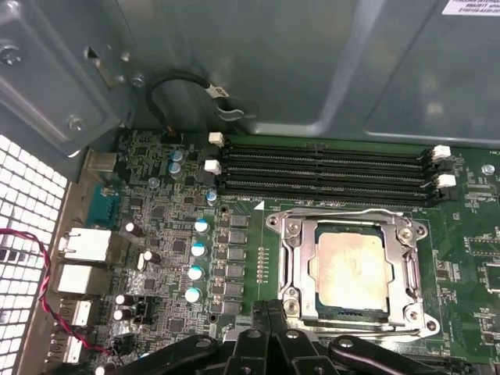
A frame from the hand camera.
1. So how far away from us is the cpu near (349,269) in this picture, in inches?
Somewhere near 7.1 in.
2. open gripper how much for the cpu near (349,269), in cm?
I'd estimate 4.8 cm.
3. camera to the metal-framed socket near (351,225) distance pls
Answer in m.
0.194 m.
